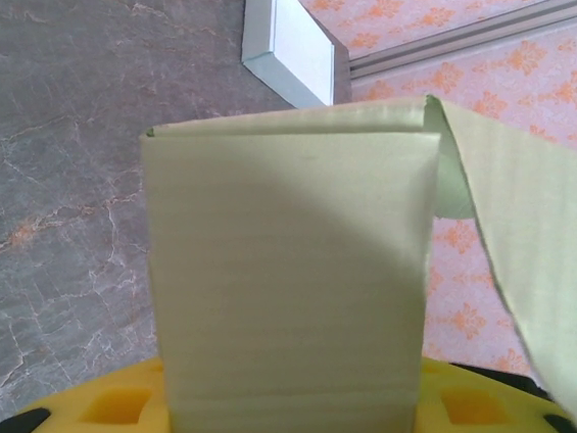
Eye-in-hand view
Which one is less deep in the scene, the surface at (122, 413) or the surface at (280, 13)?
the surface at (122, 413)
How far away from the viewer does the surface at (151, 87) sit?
approx. 13.4 inches
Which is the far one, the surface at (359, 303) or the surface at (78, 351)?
the surface at (78, 351)
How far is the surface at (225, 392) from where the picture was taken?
approx. 2.5 inches
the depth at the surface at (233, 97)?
approx. 17.1 inches
